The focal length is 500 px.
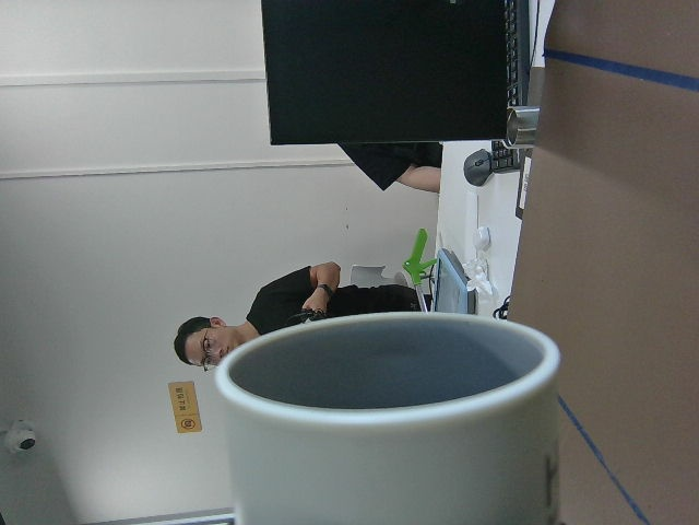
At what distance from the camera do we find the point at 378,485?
0.242 ft

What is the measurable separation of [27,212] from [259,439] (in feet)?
9.476

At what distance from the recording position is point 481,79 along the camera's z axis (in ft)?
2.181

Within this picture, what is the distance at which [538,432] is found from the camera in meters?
0.096

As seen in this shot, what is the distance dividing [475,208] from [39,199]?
2.239 m

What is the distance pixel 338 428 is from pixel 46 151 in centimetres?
278.3

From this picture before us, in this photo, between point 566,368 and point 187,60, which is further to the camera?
point 187,60

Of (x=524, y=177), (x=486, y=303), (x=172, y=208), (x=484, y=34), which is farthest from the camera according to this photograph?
(x=172, y=208)

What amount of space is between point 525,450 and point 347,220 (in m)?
2.675

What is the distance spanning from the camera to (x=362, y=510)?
0.244ft

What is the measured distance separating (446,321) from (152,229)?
2.677 m

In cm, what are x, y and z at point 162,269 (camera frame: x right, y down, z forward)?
(-100.8, 4.7, 269.9)

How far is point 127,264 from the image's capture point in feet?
8.715

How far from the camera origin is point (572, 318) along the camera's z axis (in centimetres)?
61.2

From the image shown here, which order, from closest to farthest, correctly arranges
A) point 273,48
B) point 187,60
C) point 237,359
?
1. point 237,359
2. point 273,48
3. point 187,60

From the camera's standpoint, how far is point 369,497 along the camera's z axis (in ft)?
0.243

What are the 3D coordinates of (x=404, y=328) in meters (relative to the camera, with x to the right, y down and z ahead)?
(0.016, 0.020, 0.150)

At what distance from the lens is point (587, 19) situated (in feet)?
1.768

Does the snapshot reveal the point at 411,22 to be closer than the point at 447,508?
No

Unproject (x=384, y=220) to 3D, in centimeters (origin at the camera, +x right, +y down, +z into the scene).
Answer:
(18.8, -22.2, 278.4)

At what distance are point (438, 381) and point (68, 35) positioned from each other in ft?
8.715

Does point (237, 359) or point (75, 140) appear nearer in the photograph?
point (237, 359)

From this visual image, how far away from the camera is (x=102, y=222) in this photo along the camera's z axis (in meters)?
2.555
